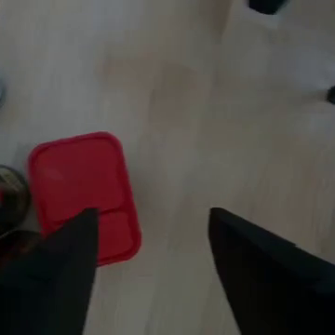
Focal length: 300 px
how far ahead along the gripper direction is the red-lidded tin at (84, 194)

About 38 millimetres.

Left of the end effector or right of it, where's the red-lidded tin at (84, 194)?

Left.

